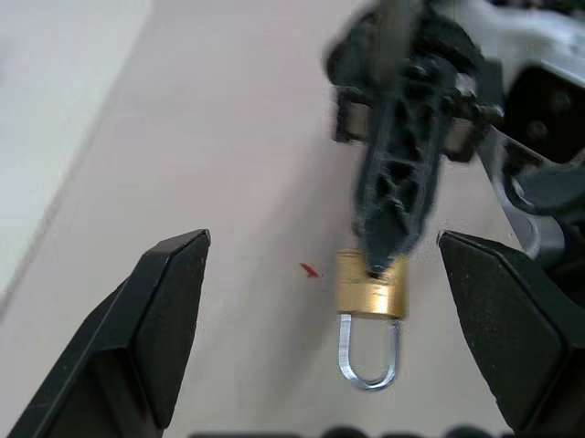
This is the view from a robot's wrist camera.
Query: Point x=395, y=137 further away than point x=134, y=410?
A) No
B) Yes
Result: B)
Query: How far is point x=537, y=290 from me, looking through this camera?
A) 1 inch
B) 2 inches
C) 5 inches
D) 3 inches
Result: D)
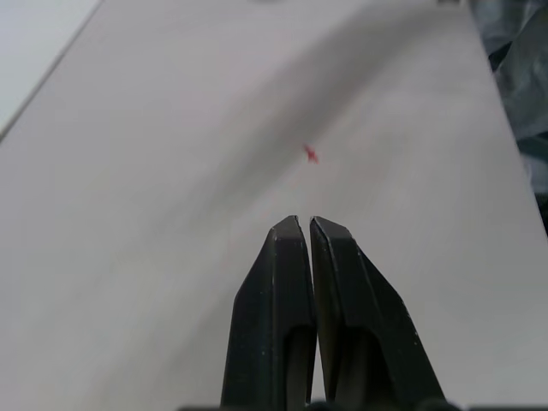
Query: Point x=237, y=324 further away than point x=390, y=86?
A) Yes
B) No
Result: B)
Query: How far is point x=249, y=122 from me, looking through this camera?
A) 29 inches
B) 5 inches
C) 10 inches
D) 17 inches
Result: C)
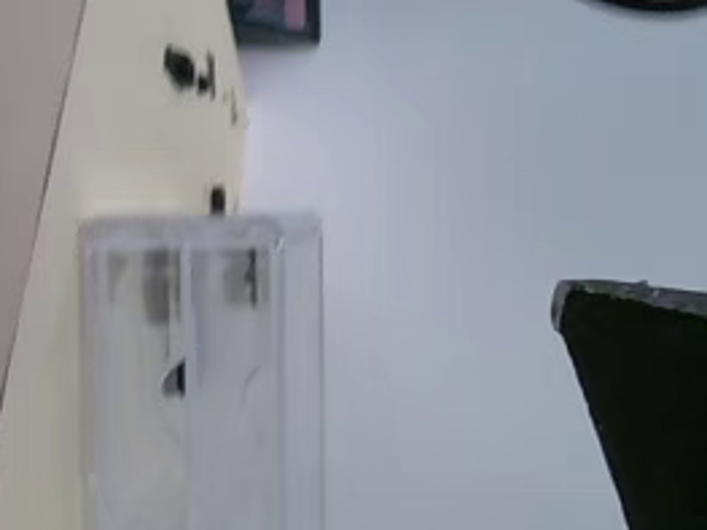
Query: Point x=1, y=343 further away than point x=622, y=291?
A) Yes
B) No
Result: A)
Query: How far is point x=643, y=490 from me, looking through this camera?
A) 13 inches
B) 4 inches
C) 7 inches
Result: B)
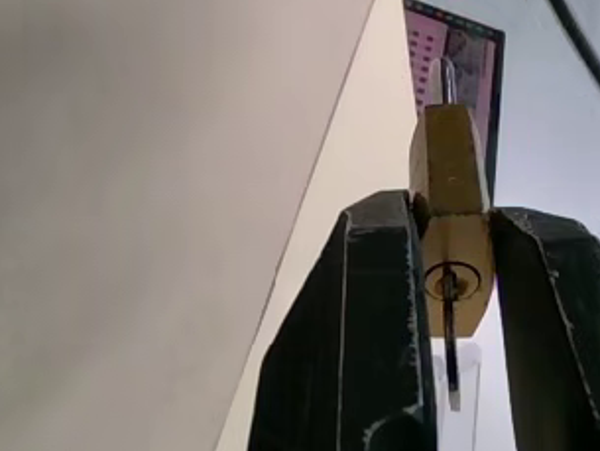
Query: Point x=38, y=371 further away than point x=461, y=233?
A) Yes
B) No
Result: A)
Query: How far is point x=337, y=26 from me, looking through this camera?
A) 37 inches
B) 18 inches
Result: B)
